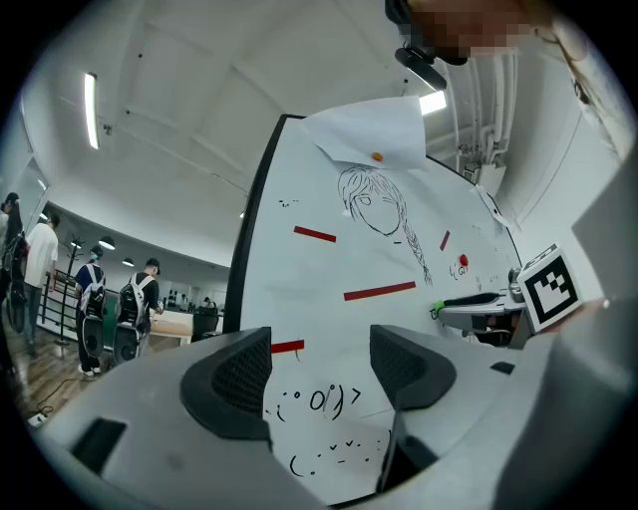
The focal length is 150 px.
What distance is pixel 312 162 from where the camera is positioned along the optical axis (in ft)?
0.930

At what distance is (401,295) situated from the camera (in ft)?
0.693

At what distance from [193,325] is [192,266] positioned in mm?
1428

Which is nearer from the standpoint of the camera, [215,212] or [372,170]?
[372,170]

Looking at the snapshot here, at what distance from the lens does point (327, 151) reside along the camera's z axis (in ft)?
1.021

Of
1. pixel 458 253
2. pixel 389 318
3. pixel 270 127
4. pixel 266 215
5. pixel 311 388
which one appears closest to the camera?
pixel 311 388

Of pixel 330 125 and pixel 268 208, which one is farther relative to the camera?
pixel 330 125

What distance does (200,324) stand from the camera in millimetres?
2150

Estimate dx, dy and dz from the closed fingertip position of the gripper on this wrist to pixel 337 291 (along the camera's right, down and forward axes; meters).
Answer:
(0.013, -0.006, 0.084)

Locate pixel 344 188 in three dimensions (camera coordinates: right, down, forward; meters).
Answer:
(0.044, -0.127, 0.271)

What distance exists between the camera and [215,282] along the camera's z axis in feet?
9.575

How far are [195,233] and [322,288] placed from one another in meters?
3.811

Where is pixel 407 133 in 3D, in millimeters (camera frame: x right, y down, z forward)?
(224, -317, 298)

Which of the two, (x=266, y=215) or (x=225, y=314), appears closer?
(x=225, y=314)

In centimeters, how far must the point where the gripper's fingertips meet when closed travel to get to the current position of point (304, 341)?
7.7

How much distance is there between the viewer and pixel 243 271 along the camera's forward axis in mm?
178

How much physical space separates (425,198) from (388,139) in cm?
19.0

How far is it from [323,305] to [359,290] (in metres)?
0.055

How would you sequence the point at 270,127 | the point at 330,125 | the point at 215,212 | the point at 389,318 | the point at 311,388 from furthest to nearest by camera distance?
the point at 215,212, the point at 270,127, the point at 330,125, the point at 389,318, the point at 311,388

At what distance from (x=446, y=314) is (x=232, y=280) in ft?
0.970

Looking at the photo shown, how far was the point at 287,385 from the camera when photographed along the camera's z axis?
0.455 ft

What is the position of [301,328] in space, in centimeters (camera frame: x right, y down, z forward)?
(-2.4, 8.7, 16.8)

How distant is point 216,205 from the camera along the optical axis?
9.256ft

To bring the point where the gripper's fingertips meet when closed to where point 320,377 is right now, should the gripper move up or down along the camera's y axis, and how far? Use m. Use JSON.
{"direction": "down", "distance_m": 0.091}

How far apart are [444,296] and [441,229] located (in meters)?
0.163

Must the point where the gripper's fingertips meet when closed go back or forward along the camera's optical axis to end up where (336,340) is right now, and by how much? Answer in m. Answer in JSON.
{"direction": "forward", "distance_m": 0.060}

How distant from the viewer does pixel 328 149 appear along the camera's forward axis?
0.315 m
